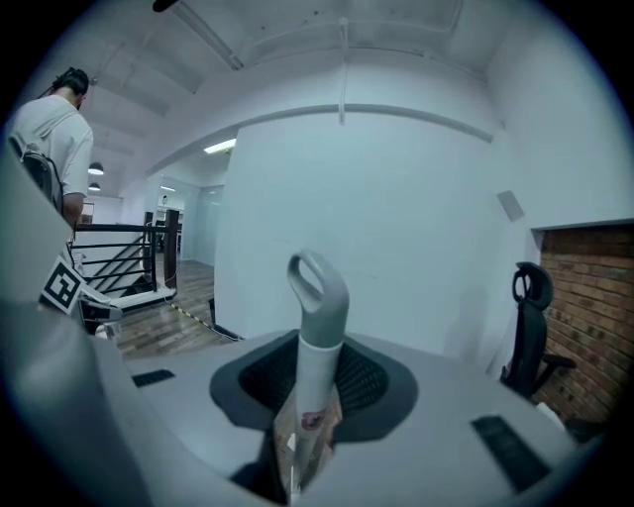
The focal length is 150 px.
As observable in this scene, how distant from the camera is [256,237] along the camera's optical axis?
3.653 feet

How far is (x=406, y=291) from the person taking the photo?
86.4 cm

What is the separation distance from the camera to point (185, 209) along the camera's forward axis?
3.425 m

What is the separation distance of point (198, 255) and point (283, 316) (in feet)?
14.631

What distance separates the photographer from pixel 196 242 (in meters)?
3.888

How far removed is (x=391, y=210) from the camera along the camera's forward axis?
86.4 cm

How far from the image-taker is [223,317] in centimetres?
126.9

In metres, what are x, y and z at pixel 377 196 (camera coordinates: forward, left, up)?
(0.880, -0.379, 0.384)

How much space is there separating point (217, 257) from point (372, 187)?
1.412 meters

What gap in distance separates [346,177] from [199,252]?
484.8 centimetres

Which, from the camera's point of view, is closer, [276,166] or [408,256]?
[408,256]

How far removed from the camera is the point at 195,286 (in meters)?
2.210

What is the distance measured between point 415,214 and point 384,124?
0.710 metres

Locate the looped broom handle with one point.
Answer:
(317, 298)

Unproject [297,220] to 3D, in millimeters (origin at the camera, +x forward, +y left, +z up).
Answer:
(1020, 146, 253)

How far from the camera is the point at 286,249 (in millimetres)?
1052

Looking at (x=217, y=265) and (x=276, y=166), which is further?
(x=217, y=265)

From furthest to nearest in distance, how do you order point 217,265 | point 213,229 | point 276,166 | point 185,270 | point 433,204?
point 213,229, point 185,270, point 217,265, point 276,166, point 433,204

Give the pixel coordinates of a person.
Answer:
[54, 140]
